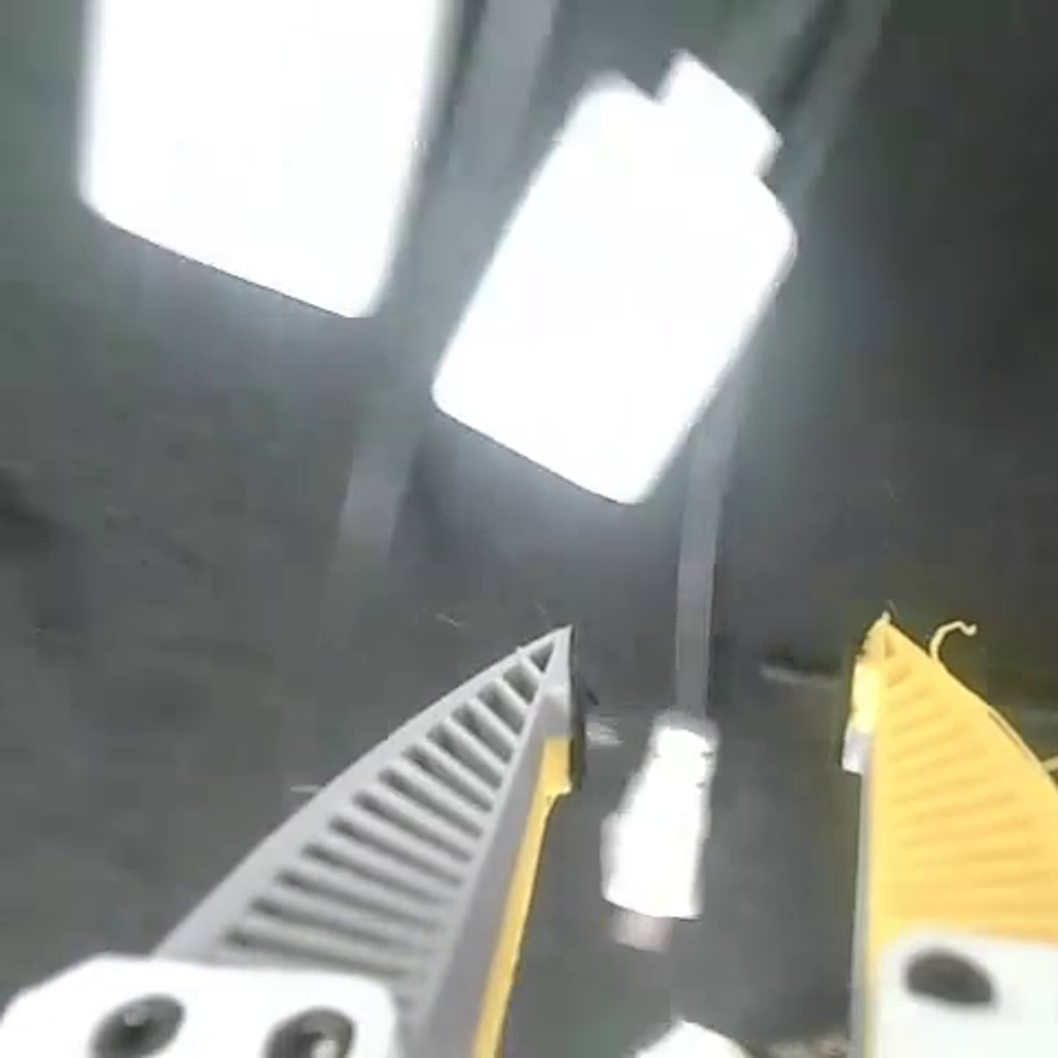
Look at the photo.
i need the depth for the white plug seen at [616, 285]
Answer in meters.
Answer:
0.132 meters.
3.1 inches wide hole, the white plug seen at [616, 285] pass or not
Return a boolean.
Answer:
True
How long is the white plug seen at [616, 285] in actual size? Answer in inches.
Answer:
2.2 inches.
